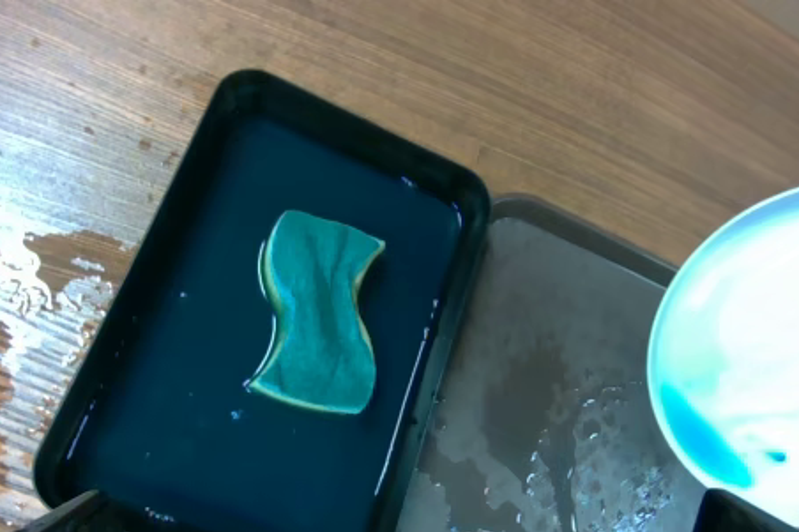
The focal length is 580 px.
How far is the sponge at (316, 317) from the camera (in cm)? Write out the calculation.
Actual span ≈ 11.3 cm
Edge pixels: (309, 408), (325, 220)
Span in pixels = √((325 - 309)² + (408 - 220)²) = 189 px
Distance from the camera = focal length × actual span / span in pixels = 580 × 11.3 / 189 = 34.7 cm
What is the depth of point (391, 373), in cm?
37.2
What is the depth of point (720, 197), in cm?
50.3
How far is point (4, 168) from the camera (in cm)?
32.8
